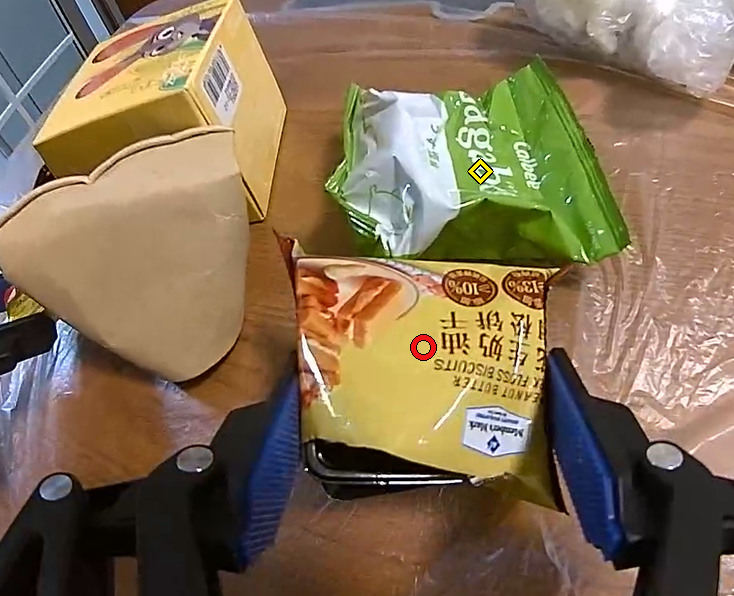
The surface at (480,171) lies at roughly 0.15 metres from the camera.
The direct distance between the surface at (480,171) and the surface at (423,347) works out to 0.07 metres.
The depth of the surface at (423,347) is 0.10 metres.
